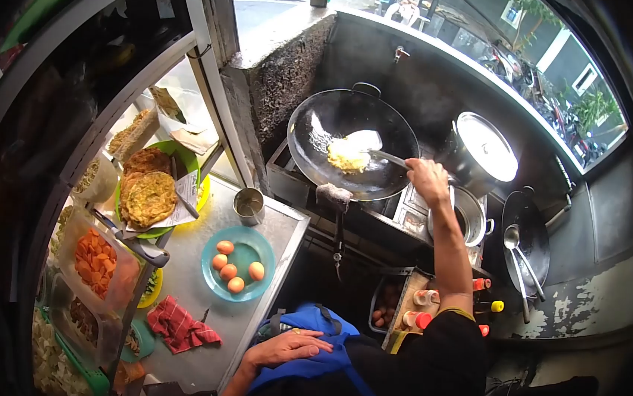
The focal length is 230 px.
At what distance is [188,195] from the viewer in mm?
376

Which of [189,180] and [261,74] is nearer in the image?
[189,180]

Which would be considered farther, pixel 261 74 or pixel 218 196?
pixel 218 196

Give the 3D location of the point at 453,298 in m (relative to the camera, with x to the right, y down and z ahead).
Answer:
(0.252, 0.179, 0.334)

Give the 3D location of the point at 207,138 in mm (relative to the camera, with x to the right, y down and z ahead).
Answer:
(-230, -128, 434)

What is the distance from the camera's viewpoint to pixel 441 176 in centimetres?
42.0

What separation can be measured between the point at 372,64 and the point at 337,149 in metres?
0.38

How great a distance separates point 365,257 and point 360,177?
2.564 ft

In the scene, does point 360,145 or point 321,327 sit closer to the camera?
point 321,327

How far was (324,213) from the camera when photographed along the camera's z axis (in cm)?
92.7

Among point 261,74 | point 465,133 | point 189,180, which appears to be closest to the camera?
point 189,180

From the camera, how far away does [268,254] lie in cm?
63.5

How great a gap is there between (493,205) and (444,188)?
0.75 metres

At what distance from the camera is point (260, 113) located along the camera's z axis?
654 millimetres

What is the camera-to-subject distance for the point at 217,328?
22.06 inches

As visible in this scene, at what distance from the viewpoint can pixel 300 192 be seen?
0.84 m

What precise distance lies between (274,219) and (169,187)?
0.37 meters

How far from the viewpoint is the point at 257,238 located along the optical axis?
0.65m

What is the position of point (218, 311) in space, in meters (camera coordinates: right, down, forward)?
(-0.295, 0.341, 0.585)

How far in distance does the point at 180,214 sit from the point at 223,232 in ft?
1.01

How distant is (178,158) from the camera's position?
410 millimetres

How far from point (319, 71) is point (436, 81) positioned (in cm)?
49.4

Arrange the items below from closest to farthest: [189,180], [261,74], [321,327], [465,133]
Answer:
[189,180]
[321,327]
[261,74]
[465,133]
